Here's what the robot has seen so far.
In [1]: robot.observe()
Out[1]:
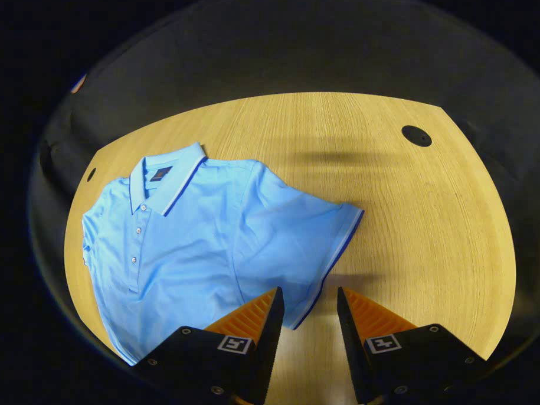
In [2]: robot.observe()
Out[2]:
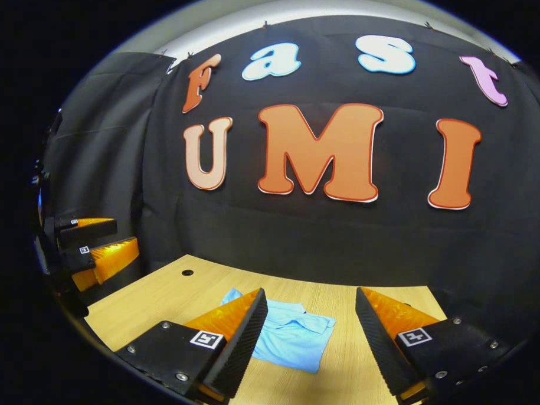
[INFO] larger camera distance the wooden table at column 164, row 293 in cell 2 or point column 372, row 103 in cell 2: The wooden table at column 164, row 293 in cell 2
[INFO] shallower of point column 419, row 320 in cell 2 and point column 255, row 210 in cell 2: Point column 419, row 320 in cell 2
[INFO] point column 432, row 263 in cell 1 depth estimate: 0.13 m
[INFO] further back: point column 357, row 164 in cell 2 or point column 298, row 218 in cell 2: Point column 298, row 218 in cell 2
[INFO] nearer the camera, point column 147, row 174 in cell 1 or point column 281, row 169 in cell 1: Point column 281, row 169 in cell 1
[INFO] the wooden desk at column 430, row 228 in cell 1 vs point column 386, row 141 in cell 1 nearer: The wooden desk at column 430, row 228 in cell 1
